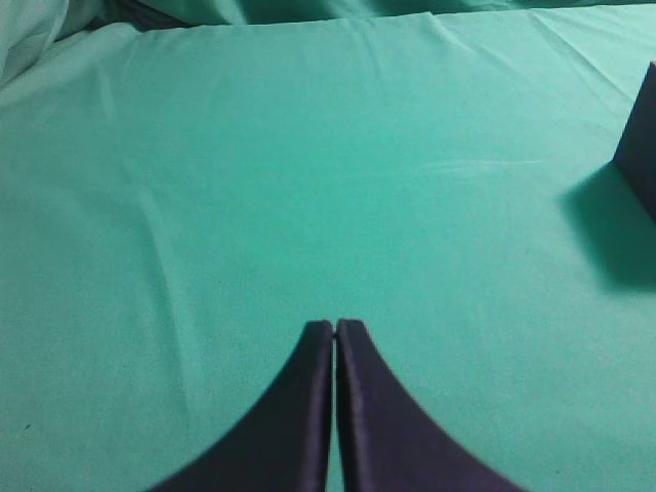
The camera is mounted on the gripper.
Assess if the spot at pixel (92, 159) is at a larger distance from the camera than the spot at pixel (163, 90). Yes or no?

No.

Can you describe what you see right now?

I see a creased, mostly bare sheet spread out under my dark gripper fingers, with part of a dark object at the right edge casting a shadow.

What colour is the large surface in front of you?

It is green, with a slightly bluish tint.

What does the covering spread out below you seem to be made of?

It seems to be made of fabric, as it has soft creases and folds.

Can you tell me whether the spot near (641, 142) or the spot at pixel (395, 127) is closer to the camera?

The spot near (641, 142).

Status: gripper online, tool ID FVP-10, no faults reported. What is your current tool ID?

My current tool ID is FVP-10.

